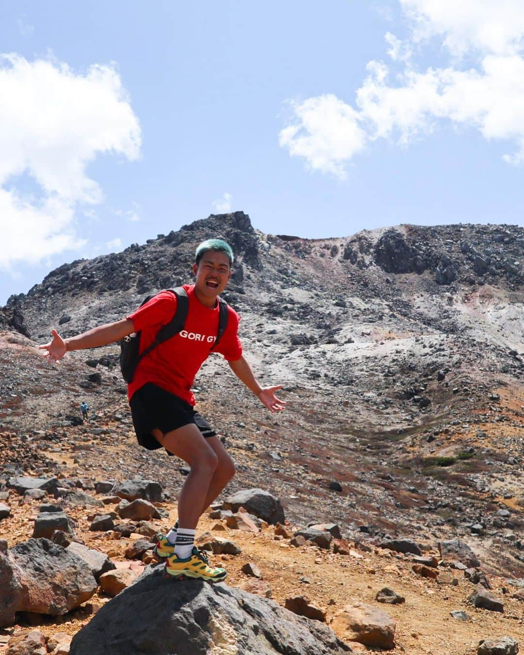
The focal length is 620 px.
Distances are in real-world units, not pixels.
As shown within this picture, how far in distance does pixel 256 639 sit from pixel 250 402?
34371 mm

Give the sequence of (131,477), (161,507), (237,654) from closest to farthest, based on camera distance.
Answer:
(237,654) < (161,507) < (131,477)

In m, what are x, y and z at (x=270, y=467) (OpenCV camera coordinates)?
(0.35, 5.41, 23.77)

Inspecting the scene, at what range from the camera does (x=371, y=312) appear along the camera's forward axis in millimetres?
79500

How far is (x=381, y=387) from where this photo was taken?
157 feet

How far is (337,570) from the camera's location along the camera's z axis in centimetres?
833

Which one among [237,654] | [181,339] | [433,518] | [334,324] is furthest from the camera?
[334,324]

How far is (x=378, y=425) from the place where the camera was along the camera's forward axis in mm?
39562

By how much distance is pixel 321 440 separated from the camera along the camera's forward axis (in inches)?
1329

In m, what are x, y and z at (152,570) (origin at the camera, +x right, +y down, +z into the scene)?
(-0.82, 1.81, 4.59)

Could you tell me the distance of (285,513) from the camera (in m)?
16.7

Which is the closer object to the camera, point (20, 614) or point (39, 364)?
point (20, 614)

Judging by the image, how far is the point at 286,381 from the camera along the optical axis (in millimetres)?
49500

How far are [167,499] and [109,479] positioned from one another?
2416 mm

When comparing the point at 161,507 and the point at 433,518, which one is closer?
the point at 161,507

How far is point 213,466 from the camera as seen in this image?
14.5 ft

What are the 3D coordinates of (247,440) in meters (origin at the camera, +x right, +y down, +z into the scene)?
(-0.65, 5.16, 28.14)

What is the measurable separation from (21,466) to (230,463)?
10.4 metres

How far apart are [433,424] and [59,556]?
33418mm

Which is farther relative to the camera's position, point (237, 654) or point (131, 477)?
point (131, 477)

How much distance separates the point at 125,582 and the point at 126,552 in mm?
1258

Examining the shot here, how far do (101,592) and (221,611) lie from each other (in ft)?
6.94

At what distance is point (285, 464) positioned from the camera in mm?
25172
